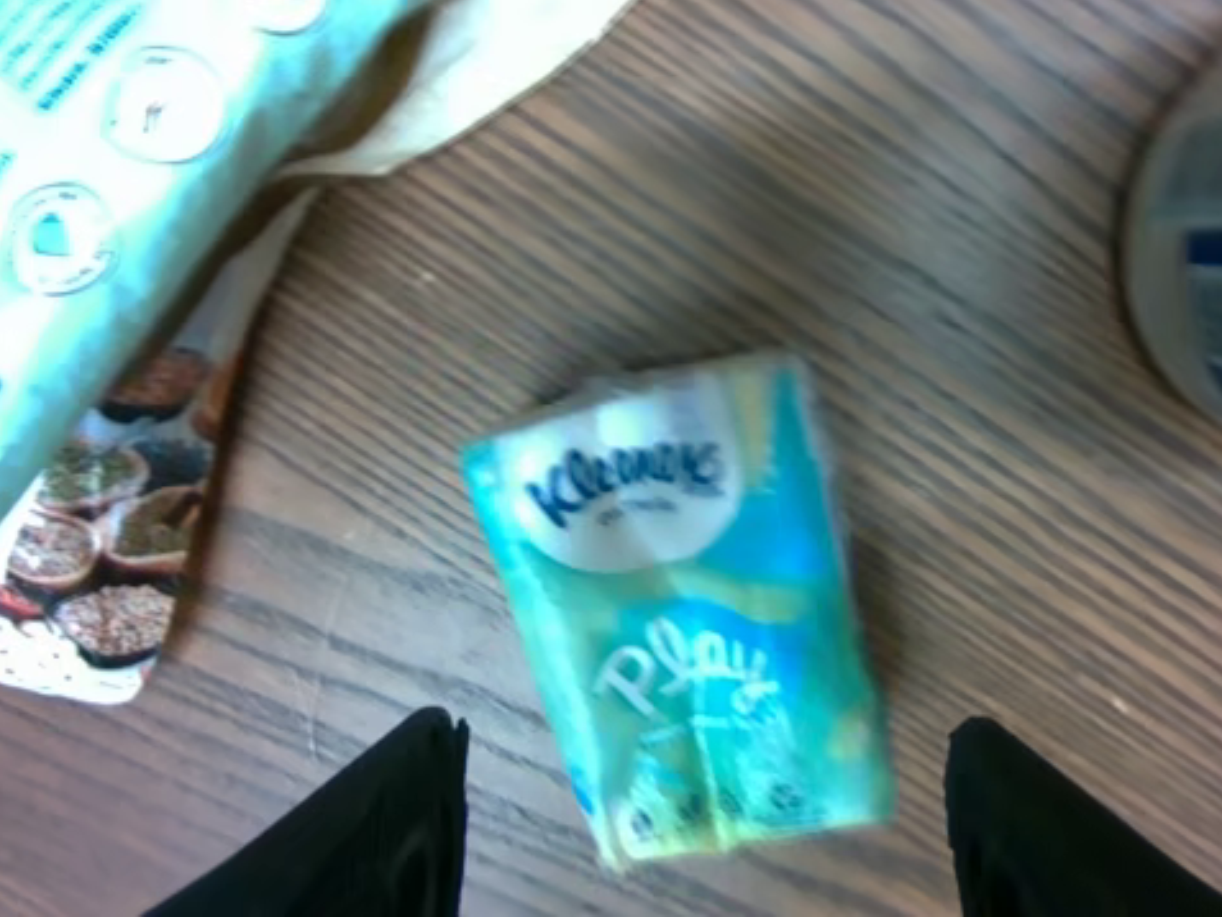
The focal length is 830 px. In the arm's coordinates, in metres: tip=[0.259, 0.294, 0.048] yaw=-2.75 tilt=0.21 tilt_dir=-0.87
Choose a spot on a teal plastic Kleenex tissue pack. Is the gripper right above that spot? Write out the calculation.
Teal plastic Kleenex tissue pack: pixel (651, 493)
Where the gripper would land: (741, 640)
Gap right in the image ≈ -0.013 m
Gap up in the image ≈ 0.021 m
Image right, in the arm's axes = (cos(yaw), sin(yaw)) = (cos(-2.75), sin(-2.75)) = (-0.924, -0.382)
Image up, in the arm's axes = (-sin(yaw), cos(yaw)) = (0.382, -0.924)
Move = gap right × image right + gap up × image up = -0.013 × (-0.924, -0.382) + 0.021 × (0.382, -0.924) = (0.020, -0.014) m
New position = tip + move = (0.259, 0.294) + (0.020, -0.014) = (0.279, 0.280) m
Length of the move = √(0.020² + (-0.014)²) = 0.024 m
Lined up (within 0.02 m)? 0.024 ≥ 0.02, so no
